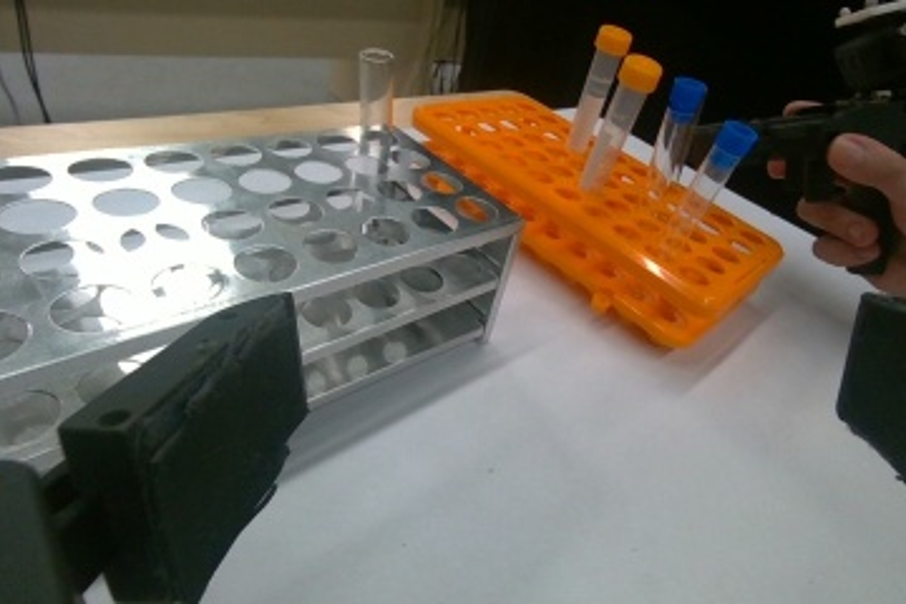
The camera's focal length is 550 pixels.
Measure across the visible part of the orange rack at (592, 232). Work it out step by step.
Physical size ≈ 23.9 cm
Opposite edges: (414, 117), (736, 304)
Size in pixels = √((736 − 414)² + (304 − 117)²) = 372 px
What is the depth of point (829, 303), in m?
0.413
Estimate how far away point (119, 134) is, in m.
0.385
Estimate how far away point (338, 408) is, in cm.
22.8
